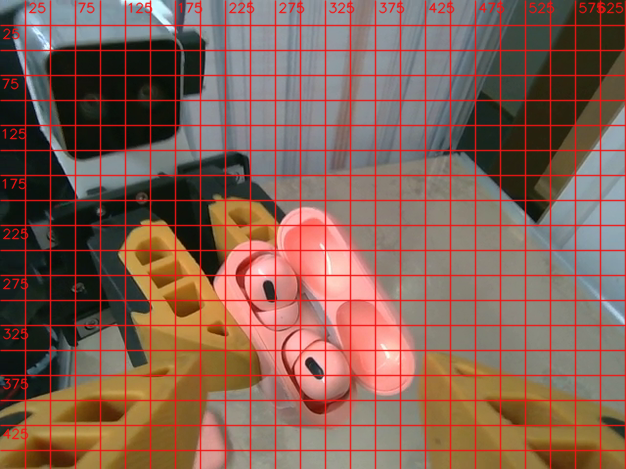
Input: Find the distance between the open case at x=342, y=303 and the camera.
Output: about 112 millimeters
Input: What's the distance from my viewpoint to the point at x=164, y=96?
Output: about 150 millimeters
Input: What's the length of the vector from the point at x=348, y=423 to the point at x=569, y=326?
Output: about 350 millimeters
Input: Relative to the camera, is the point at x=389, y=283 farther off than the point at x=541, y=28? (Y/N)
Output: N
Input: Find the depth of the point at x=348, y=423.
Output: about 425 millimeters
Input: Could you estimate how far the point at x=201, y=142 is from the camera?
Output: about 683 millimeters
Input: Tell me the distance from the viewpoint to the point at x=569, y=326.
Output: about 537 millimeters
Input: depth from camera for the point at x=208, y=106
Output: about 642 millimeters
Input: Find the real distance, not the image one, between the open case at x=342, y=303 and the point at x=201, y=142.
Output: about 632 millimeters
